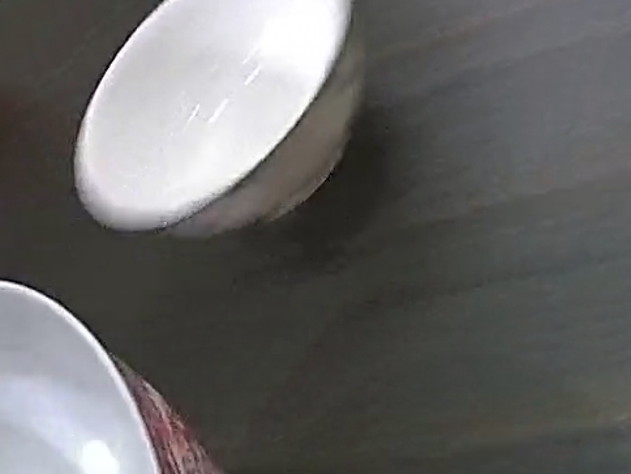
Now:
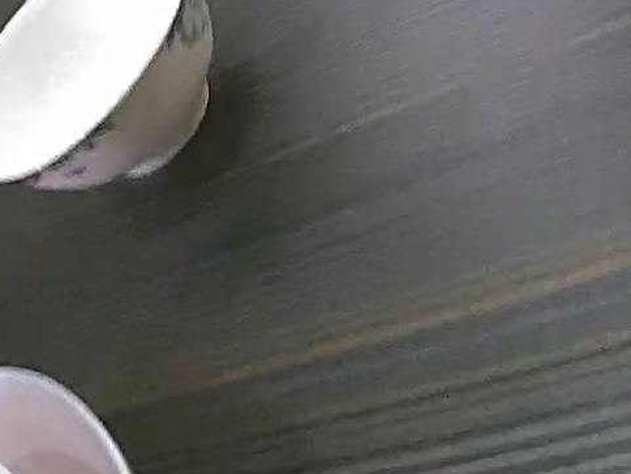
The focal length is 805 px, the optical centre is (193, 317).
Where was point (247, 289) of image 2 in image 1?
[387, 358]
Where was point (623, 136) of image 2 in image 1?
out of view
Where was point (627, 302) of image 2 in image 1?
out of view
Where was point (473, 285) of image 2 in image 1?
[624, 389]
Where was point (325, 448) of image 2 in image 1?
out of view
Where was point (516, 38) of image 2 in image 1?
out of view
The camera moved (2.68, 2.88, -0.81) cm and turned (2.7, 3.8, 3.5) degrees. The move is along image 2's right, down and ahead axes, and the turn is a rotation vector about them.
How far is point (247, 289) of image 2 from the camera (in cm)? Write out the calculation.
In image 1: (387, 358)
Lens distortion: small
With the camera's turn undone = (387, 358) rotated by (-2.7, -3.8, -3.5) degrees = (335, 385)
Disparity in y = 385 - 289 = 96 px
Pixels from centre = 385 - 317 = 68 px
Depth = (focal length × move down - pixels from centre × move ahead) / disparity = (805 × 2.88 - 68 × (-0.81)) / 96 = (2318.4 - (-55.08)) / 96 = 2373.48 / 96 = 24.7 cm
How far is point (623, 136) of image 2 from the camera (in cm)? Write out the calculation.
In image 1: out of view, so can't triangulate
Estimated depth ≈ 18.6 cm
